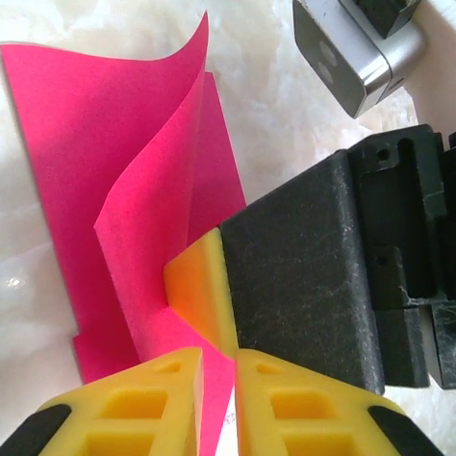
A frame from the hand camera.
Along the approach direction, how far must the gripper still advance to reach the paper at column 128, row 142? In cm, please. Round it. Approx. 7 centimetres
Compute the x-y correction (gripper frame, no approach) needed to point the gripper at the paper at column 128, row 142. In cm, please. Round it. Left by 4 centimetres; up by 4 centimetres
